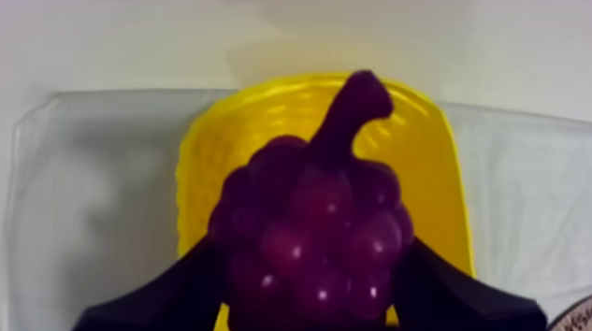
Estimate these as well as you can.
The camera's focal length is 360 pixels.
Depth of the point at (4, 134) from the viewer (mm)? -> The camera is 330 millimetres from the point at (4, 134).
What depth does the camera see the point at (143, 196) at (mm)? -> Estimated at 336 millimetres.
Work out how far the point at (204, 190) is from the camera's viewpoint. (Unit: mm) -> 251 millimetres from the camera.
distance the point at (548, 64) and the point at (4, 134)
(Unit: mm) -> That's roughly 598 millimetres.
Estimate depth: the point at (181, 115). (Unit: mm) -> About 359 millimetres.
